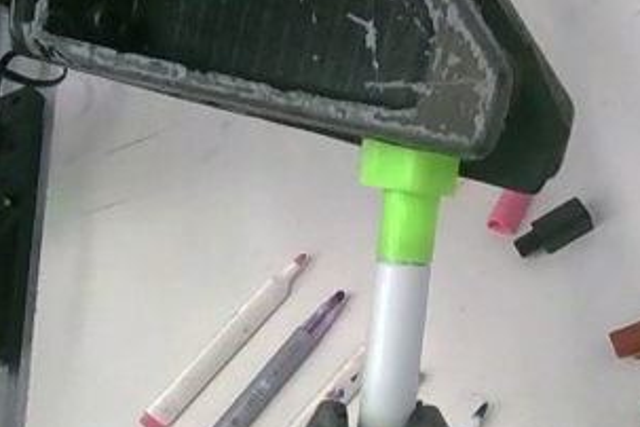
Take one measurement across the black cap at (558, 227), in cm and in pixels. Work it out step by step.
True size ≈ 3.2 cm
Edge pixels: (518, 251), (585, 212)
Size in the image = √((585 − 518)² + (251 − 212)²) = 78 px
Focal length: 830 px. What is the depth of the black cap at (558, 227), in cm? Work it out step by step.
Depth = focal length × true size ÷ size in the image = 830 × 3.2 ÷ 78 = 34.1 cm
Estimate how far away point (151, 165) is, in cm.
46.7
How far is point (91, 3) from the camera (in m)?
0.14
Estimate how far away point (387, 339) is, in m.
0.13
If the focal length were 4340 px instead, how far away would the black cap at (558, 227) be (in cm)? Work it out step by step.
Depth = focal length × true size ÷ size in the image = 4340 × 3.2 ÷ 78 = 178.1 cm
